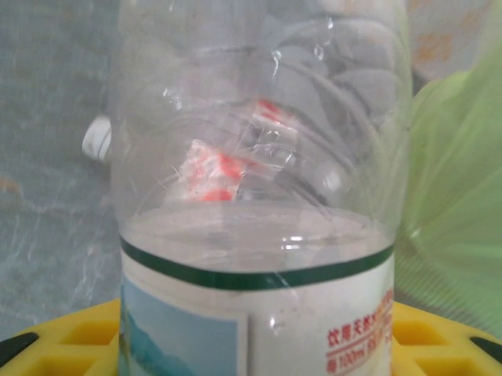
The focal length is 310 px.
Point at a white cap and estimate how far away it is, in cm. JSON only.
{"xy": [98, 136], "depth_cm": 22.7}
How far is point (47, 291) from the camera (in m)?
0.227
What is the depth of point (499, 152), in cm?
15.0
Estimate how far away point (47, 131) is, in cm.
25.9
